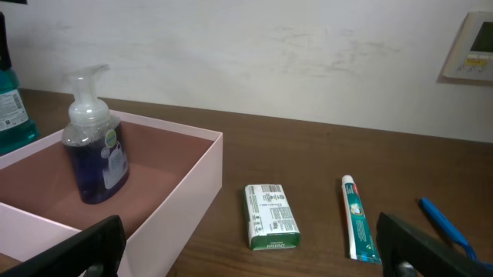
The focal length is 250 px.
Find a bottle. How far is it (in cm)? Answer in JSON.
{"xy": [91, 135], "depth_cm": 29.5}
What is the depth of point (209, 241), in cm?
29.2
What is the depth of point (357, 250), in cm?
28.2
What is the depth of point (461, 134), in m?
0.586
